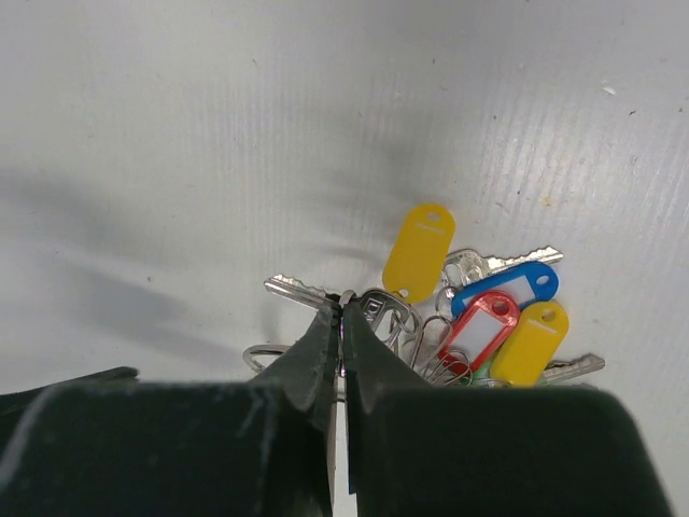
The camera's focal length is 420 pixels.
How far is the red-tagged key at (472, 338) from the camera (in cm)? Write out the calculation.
True span ~ 4.6 cm
Edges: (448, 369), (507, 296)
Apparent span = sqrt((507 - 448)**2 + (369 - 296)**2) = 94 px
Depth = focal length * true span / apparent span = 420 * 4.6 / 94 = 20.6 cm
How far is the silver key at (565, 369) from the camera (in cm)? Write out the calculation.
True span ~ 2.9 cm
Edges: (541, 376), (603, 359)
Apparent span = sqrt((603 - 541)**2 + (376 - 359)**2) = 64 px
Depth = focal length * true span / apparent span = 420 * 2.9 / 64 = 19.0 cm
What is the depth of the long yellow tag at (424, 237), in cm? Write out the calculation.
True span ~ 4.3 cm
Edges: (402, 297), (438, 204)
Apparent span = sqrt((438 - 402)**2 + (297 - 204)**2) = 100 px
Depth = focal length * true span / apparent span = 420 * 4.3 / 100 = 18.1 cm
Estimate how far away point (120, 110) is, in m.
0.21
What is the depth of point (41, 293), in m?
0.26
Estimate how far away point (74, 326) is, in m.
0.27
